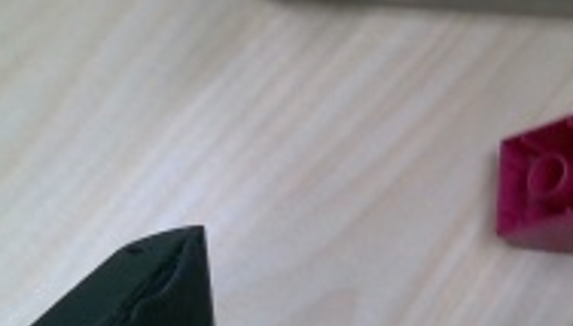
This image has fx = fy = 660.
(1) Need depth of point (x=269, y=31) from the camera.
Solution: about 9.3 in
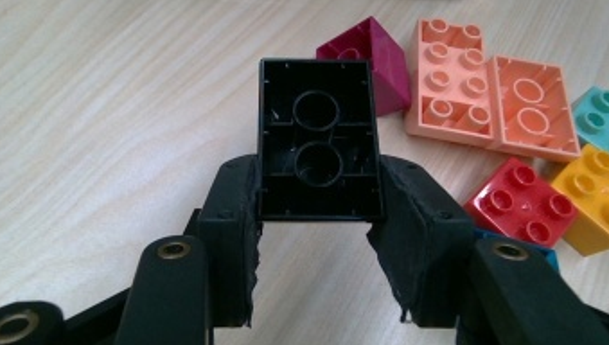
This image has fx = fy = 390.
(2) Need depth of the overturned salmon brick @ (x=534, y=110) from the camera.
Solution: about 6.7 in
